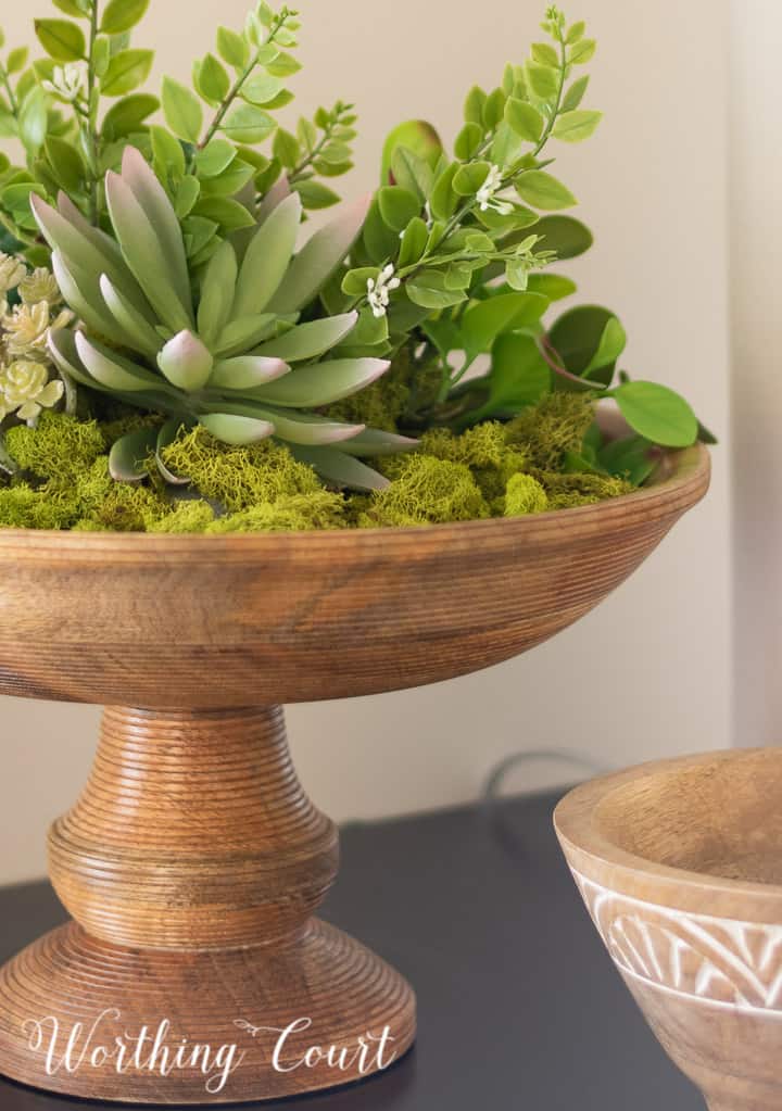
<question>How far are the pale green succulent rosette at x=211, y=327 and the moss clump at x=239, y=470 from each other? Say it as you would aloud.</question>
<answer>Five centimetres.</answer>
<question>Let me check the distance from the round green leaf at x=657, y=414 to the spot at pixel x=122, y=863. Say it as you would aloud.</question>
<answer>Twenty-six centimetres.</answer>
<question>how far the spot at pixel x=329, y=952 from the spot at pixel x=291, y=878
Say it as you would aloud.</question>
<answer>Four centimetres.</answer>
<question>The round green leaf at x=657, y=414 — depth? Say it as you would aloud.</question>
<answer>Eighty-four centimetres.</answer>
